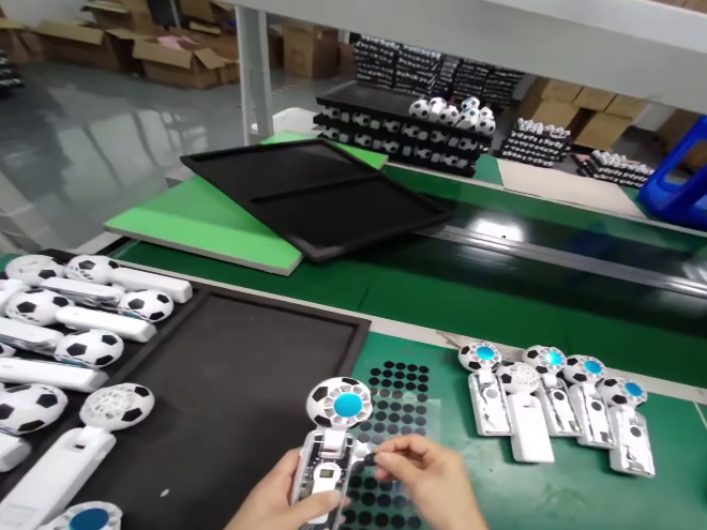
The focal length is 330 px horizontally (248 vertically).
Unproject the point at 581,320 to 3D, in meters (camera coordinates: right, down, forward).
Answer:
(0.465, 0.150, 0.622)

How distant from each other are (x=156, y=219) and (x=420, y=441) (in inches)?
27.42

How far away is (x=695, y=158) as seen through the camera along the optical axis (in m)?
2.599

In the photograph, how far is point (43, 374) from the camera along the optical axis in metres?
0.408

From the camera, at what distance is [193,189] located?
80.9cm

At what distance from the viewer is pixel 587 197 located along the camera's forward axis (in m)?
1.157

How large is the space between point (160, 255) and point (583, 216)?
1236mm

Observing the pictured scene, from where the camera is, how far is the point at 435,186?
1247 mm

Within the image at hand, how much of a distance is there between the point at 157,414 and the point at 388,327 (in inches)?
13.44

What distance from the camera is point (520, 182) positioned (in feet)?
3.819

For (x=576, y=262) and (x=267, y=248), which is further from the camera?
(x=576, y=262)

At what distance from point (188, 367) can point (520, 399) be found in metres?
0.466

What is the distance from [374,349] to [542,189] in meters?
1.047

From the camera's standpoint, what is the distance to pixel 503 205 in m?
1.258

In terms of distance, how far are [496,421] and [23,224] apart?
770mm

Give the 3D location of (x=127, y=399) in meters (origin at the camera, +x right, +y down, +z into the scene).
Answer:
(-0.248, 0.200, 0.373)

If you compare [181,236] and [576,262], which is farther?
[576,262]

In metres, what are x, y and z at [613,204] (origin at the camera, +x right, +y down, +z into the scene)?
(0.921, -0.277, 1.133)

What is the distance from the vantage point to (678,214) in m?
1.057

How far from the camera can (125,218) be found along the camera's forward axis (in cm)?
71.0
